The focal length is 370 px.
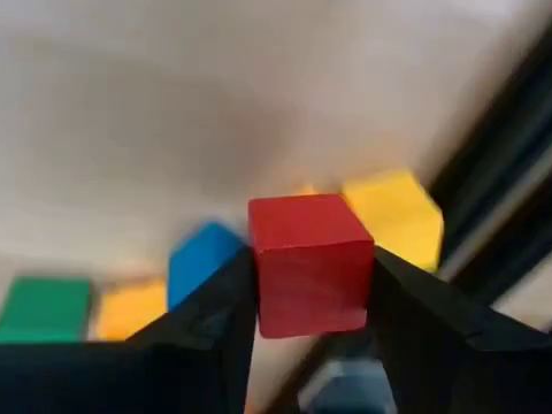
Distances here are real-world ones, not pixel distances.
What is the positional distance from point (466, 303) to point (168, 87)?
0.10 m

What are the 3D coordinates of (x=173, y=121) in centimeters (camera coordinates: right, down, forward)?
(-3.5, -2.9, 12.8)

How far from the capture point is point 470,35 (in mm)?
125

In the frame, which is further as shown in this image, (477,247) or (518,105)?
(477,247)

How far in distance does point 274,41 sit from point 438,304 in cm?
9.0

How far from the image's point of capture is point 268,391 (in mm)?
269

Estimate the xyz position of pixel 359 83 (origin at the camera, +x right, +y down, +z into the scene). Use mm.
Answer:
(29, -43, 130)

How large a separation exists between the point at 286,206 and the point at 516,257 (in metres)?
0.14

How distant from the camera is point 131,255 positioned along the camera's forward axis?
6.48 inches

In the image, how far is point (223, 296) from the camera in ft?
0.24

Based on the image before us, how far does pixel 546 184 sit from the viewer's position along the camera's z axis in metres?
0.17

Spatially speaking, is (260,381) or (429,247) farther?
(260,381)

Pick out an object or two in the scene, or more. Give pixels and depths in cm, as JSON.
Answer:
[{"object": "red cube", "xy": [309, 263], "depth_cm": 9.3}]

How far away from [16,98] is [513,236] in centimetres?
21.5

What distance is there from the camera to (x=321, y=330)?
4.07 inches

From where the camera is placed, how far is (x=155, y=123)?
0.13 metres

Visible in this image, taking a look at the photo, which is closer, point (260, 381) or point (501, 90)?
point (501, 90)

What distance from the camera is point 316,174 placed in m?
0.15
